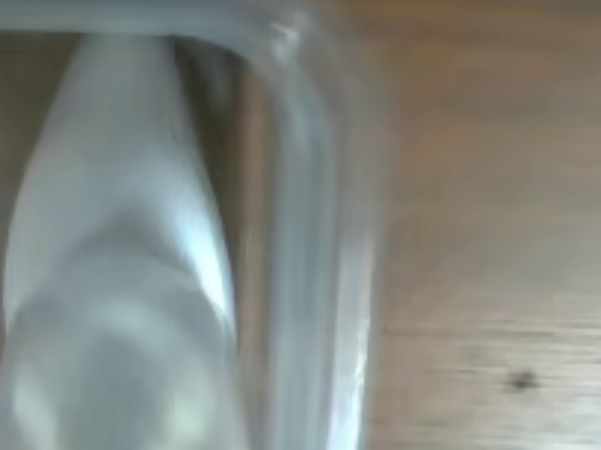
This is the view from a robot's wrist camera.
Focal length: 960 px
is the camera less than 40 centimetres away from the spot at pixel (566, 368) Yes
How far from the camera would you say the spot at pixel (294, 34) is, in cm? 22.1 centimetres
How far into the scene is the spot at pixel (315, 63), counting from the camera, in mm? 224 millimetres
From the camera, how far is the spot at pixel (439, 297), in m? 0.249 metres
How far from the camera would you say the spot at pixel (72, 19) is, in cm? 21.5 centimetres
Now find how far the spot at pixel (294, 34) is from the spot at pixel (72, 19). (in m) 0.051 metres
